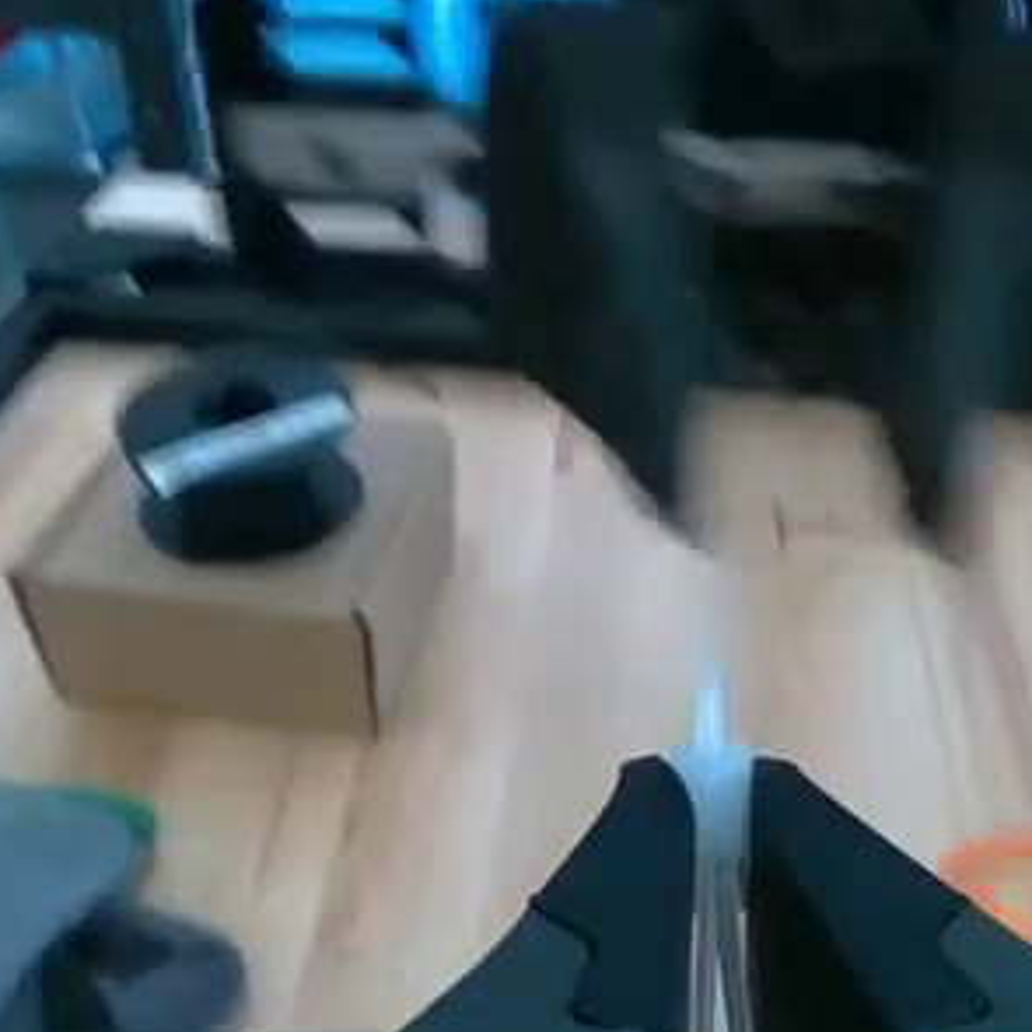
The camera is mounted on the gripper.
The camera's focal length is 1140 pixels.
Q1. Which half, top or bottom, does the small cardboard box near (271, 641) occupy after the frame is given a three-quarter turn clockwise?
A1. bottom

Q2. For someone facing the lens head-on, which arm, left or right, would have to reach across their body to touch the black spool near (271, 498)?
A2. left

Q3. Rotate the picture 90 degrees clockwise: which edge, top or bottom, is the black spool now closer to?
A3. top

